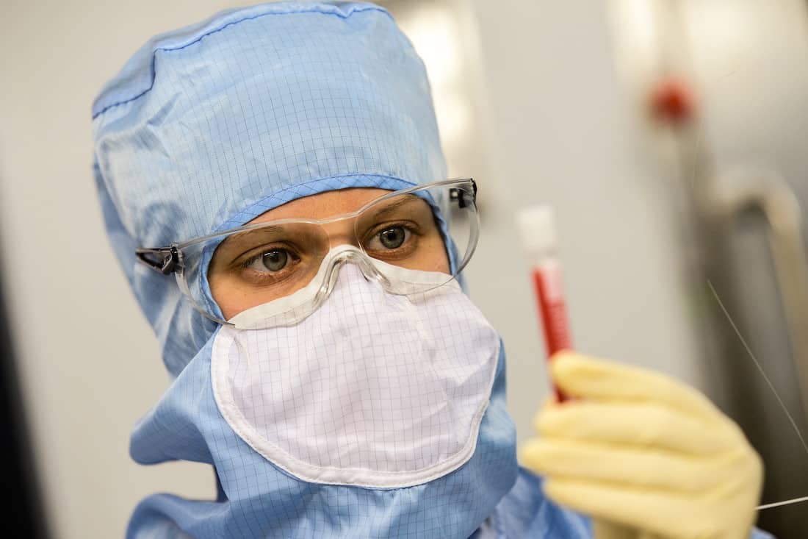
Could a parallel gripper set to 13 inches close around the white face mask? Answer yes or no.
yes

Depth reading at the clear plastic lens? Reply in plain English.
Depth: 27.1 inches.

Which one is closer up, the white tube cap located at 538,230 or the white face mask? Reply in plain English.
The white tube cap, it seems.

